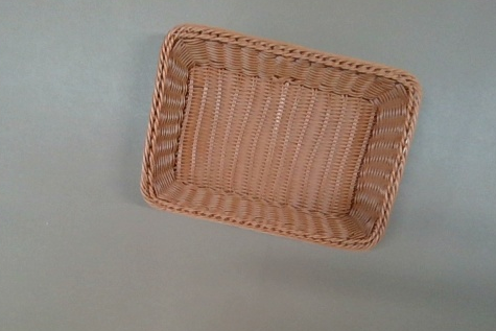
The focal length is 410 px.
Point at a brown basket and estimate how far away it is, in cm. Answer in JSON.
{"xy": [277, 138], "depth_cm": 59.8}
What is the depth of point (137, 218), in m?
0.63
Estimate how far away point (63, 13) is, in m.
0.57
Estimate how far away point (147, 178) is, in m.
0.56
